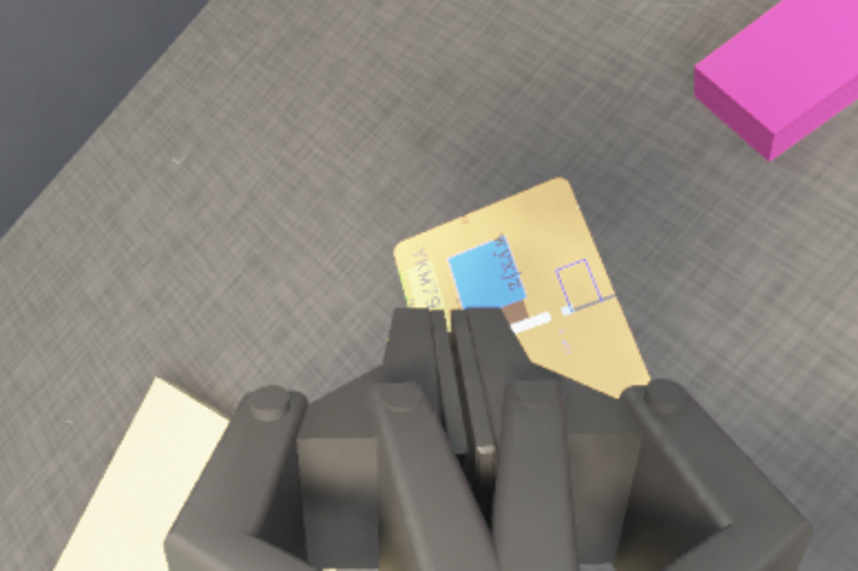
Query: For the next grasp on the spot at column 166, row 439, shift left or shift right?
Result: Left.
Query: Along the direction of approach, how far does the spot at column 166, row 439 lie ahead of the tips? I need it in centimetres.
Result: Approx. 7.2 cm.
